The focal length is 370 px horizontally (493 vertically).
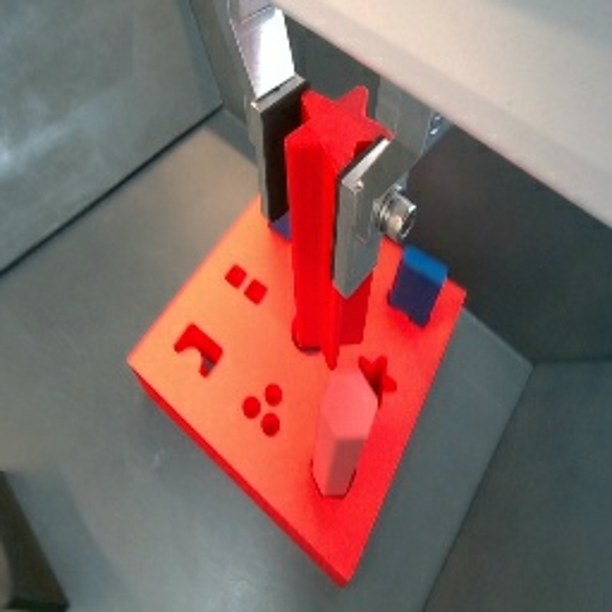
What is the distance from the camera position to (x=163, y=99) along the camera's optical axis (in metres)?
0.516

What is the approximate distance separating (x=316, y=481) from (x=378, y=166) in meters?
0.220

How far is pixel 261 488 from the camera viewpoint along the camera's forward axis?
0.287 m

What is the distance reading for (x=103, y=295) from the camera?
0.420m

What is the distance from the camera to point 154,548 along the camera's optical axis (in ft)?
1.028

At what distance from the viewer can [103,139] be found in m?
0.479

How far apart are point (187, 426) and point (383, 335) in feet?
0.612

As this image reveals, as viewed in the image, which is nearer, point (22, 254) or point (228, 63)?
point (22, 254)

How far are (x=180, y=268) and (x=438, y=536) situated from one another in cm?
33.8

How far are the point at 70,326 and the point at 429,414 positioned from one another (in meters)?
0.384

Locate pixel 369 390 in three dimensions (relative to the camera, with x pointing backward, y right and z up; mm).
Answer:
(-215, 40, -37)

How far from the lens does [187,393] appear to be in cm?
31.9

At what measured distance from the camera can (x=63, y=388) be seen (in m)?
0.372

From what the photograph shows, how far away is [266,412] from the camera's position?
0.312 meters

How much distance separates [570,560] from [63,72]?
2.044 feet

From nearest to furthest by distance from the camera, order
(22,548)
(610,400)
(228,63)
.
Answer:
(22,548)
(610,400)
(228,63)

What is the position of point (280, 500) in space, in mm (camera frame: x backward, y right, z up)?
(-284, -14, -112)

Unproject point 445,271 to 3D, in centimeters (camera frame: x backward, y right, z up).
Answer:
(-31.5, 12.4, 2.2)

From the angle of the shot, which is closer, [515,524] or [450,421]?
[515,524]

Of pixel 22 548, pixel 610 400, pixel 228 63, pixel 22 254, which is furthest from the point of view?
pixel 228 63

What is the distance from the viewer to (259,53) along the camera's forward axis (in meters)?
0.131

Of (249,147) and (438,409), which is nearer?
(438,409)

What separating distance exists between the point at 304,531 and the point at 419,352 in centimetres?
15.5
